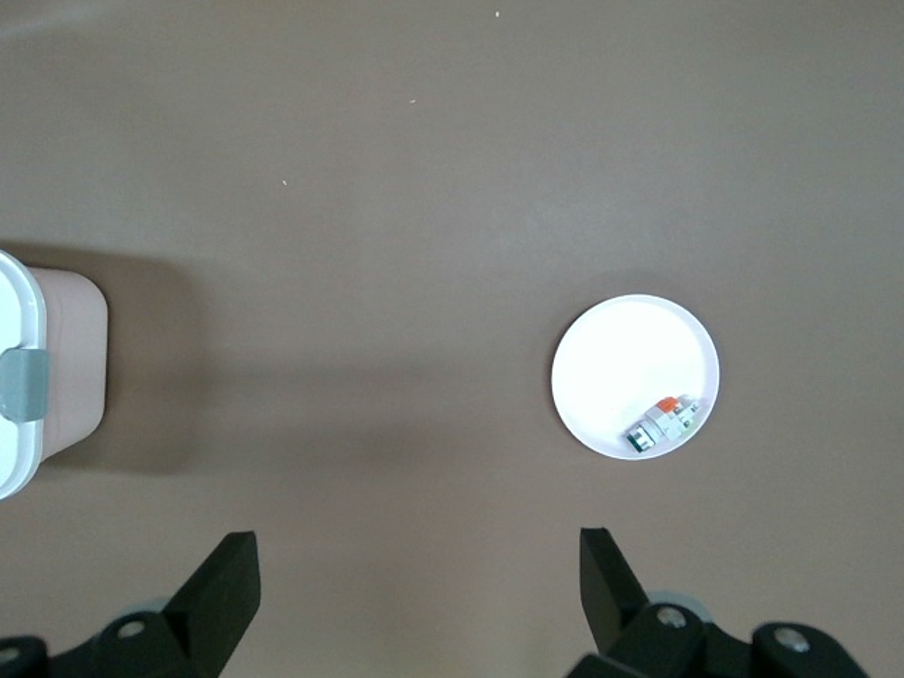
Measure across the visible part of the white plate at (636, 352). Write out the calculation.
Physical span ≈ 18.4 cm
Edge pixels: (576, 436), (694, 318)
Apparent span = √((694 − 576)² + (436 − 318)²) = 167 px
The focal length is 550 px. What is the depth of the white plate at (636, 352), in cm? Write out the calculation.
Distance = focal length × physical span / apparent span = 550 × 18.4 / 167 = 60.6 cm
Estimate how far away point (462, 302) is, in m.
0.616
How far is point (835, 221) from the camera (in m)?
0.595
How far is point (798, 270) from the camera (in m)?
0.602
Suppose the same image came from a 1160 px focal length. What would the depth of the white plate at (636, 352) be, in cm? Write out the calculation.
Distance = focal length × physical span / apparent span = 1160 × 18.4 / 167 = 127.8 cm
